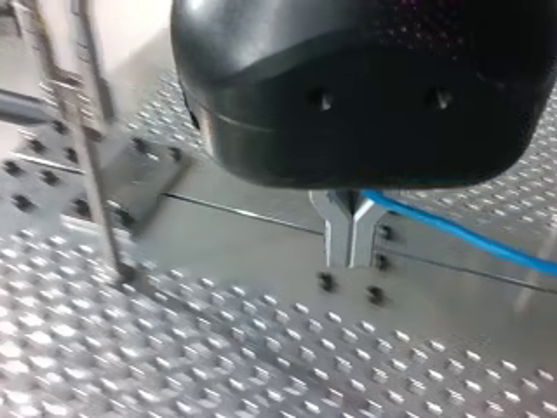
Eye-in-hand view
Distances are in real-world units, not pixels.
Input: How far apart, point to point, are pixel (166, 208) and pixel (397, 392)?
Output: approx. 19.9 cm
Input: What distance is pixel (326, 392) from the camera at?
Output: approx. 27.1 cm
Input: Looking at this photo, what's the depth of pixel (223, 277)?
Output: approx. 32.9 cm
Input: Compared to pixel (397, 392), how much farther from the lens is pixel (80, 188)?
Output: approx. 11.3 cm
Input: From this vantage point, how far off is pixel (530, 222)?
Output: approx. 38.9 cm
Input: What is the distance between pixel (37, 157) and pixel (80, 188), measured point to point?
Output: approx. 5.4 cm
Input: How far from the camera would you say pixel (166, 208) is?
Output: approx. 37.5 cm
